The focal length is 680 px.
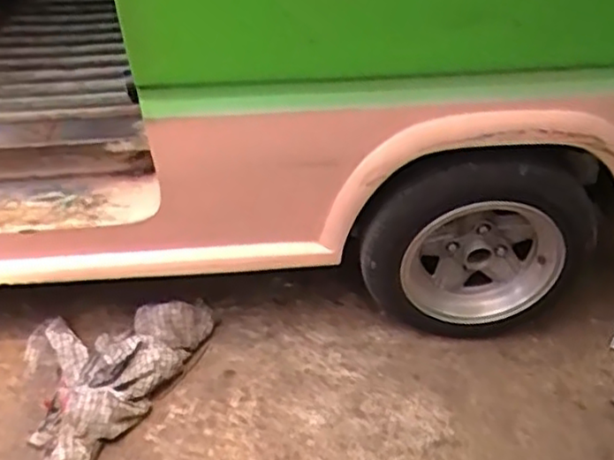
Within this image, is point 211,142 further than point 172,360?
No

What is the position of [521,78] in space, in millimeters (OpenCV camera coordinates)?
(377, -267, 1181)

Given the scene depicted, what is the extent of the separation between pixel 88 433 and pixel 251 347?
0.396 m

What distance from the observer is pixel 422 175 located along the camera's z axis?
129.6 cm

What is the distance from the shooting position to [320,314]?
1.640 meters

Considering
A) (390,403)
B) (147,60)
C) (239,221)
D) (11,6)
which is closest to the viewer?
(147,60)

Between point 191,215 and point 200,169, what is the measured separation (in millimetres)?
96

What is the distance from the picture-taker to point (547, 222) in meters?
1.375

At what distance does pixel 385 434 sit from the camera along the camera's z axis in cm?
141.8

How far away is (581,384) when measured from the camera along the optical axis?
149.3cm

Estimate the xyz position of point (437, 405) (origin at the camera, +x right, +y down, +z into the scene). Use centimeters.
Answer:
(28.3, 38.0, 145.5)

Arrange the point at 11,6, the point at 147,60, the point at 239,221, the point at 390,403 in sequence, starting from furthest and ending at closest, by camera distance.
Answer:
1. the point at 11,6
2. the point at 390,403
3. the point at 239,221
4. the point at 147,60

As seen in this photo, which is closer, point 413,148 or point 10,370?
point 413,148

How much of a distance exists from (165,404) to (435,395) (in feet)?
1.918

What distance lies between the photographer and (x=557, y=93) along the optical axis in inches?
47.11

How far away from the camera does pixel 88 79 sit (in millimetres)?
1620

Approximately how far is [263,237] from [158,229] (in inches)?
8.46

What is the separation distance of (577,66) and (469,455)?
790 millimetres

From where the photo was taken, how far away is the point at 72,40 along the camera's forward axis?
1787mm

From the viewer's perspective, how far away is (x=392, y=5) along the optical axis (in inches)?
45.39

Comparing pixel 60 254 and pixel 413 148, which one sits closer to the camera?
pixel 413 148

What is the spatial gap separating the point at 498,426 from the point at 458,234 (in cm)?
41.7

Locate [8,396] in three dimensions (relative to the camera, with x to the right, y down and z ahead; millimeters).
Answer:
(-643, 360, 1506)
